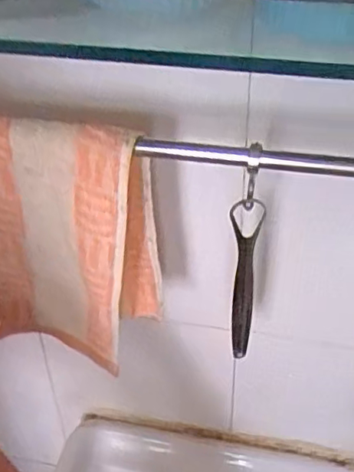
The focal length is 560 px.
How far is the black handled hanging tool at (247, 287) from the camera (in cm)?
37.8
